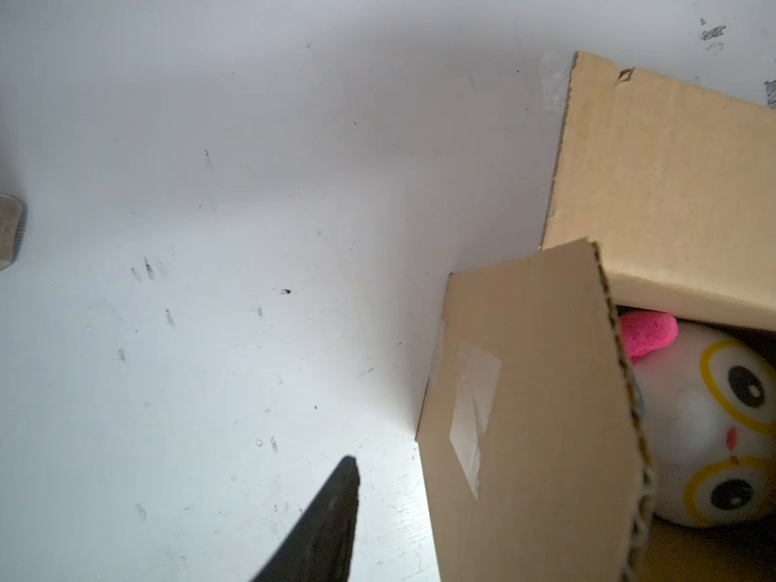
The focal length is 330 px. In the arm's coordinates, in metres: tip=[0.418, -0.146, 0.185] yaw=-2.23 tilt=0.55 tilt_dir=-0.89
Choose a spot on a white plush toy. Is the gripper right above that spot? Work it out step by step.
White plush toy: pixel (716, 432)
Going straight down, the gripper lands at: (400, 366)
Error right in the image ≈ 0.172 m
Error up in the image ≈ -0.023 m
Image right, in the arm's axes = (cos(yaw), sin(yaw)) = (cos(-2.23), sin(-2.23)) = (-0.612, -0.790)
Image up, in the arm's axes = (-sin(yaw), cos(yaw)) = (0.790, -0.612)
Move = error right * image right + error up * image up = 0.172 * (-0.612, -0.790) + (-0.023) * (0.790, -0.612) = (-0.123, -0.122) m
New position = tip + move = (0.418, -0.146) + (-0.123, -0.122) = (0.295, -0.268) m
Length of the move = sqrt((-0.123)^2 + (-0.122)^2) = 0.173 m
Lined up (within 0.02 m)? 0.173 >= 0.02, so no
